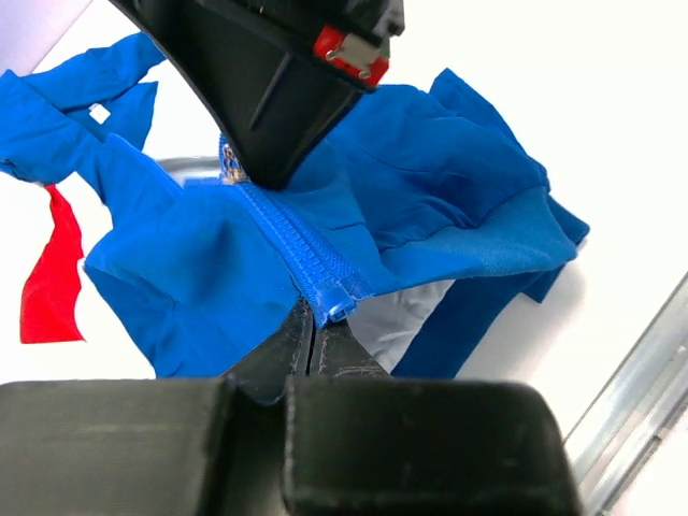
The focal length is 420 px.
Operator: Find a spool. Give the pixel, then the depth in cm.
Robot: No spool in this image.
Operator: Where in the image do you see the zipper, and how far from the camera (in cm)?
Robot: (285, 230), 14.8 cm
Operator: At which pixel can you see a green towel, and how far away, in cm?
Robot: Not in the image.
